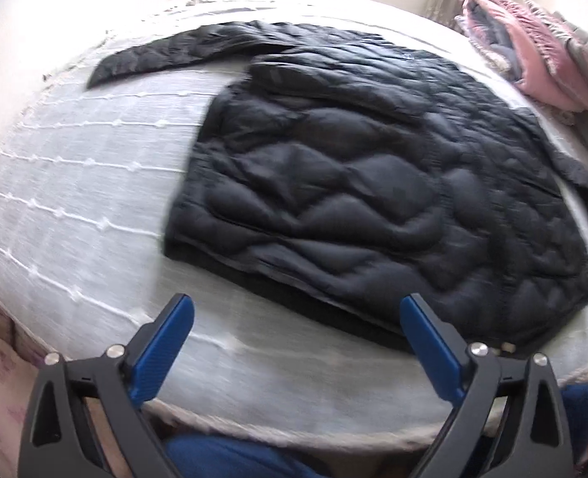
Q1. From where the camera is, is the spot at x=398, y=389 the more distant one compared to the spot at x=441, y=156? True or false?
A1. False.

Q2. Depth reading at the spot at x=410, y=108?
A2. About 22.6 cm.

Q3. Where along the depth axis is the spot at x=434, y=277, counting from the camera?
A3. About 16.3 cm.

